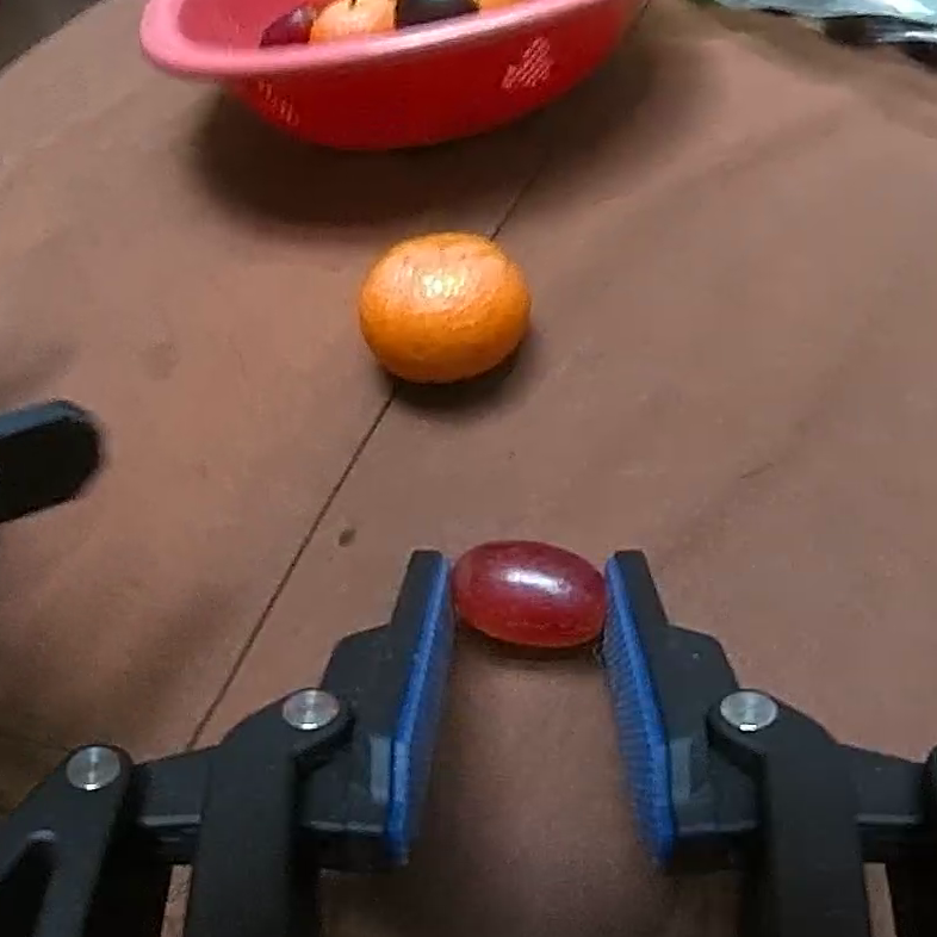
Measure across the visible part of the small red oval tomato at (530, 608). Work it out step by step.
Actual size ≈ 2.0 cm
Edge pixels: (530, 540), (530, 655)
Size in pixels = 655 − 540 = 115 px
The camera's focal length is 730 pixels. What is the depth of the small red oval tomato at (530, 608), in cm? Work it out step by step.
Depth = focal length × actual size ÷ size in pixels = 730 × 2.0 ÷ 115 = 12.7 cm
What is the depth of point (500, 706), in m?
0.124
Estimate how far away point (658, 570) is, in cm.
13.6
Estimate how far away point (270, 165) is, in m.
0.230
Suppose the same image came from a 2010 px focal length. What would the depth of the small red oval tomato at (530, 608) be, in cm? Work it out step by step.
Depth = focal length × actual size ÷ size in pixels = 2010 × 2.0 ÷ 115 = 35.0 cm
